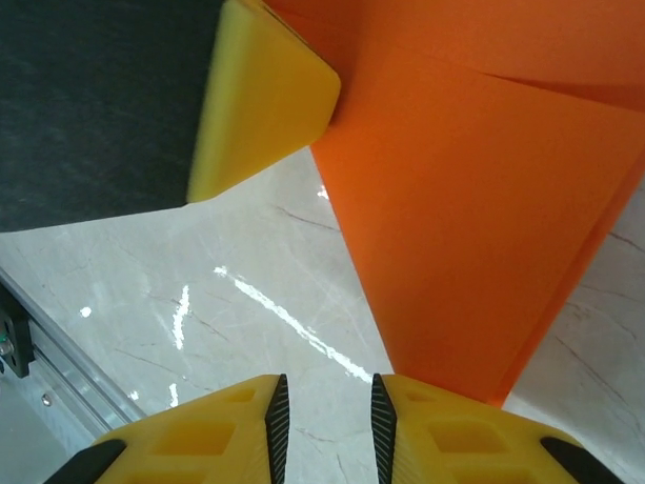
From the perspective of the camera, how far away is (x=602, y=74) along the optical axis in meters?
0.07

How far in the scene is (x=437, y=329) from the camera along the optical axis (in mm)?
98

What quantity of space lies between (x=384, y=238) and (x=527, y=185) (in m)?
0.03

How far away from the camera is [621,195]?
0.07 meters

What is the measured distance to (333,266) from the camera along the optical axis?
0.377 ft

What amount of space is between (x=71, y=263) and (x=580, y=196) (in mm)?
229

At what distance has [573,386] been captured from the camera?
0.286 feet

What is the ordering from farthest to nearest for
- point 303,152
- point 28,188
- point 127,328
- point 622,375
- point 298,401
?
point 127,328
point 298,401
point 303,152
point 622,375
point 28,188

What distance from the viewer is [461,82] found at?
0.263 feet

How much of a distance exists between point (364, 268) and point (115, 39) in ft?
0.24

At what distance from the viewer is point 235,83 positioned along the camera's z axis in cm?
6.4

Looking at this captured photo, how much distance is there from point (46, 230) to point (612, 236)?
25.1 cm

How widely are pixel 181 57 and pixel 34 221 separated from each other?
1.38 inches

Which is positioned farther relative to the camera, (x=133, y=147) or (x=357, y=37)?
(x=357, y=37)

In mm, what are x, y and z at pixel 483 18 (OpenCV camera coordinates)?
(30, -41, 75)

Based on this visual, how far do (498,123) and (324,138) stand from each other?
0.131ft

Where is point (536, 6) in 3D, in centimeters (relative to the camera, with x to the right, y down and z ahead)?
(3.7, -4.0, 7.0)

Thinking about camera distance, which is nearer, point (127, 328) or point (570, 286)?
point (570, 286)

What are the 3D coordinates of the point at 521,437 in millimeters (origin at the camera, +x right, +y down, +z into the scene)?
(30, 30, 62)

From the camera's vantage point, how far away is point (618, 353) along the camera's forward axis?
0.263 ft

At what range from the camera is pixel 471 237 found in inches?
3.45

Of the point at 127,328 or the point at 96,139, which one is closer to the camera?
the point at 96,139

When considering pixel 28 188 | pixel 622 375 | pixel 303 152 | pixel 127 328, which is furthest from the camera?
pixel 127 328
